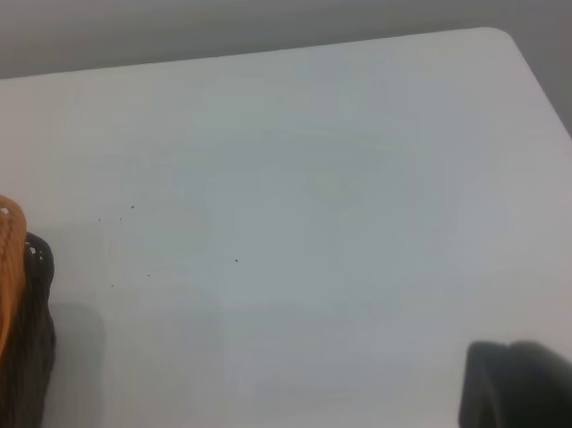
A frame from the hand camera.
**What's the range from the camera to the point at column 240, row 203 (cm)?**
50.6

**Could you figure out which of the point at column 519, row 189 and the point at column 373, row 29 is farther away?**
point at column 373, row 29

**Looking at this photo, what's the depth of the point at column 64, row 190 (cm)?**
52.5

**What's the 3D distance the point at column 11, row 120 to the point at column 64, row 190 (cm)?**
12.2

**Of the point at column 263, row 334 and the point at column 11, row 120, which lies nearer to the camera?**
point at column 263, row 334

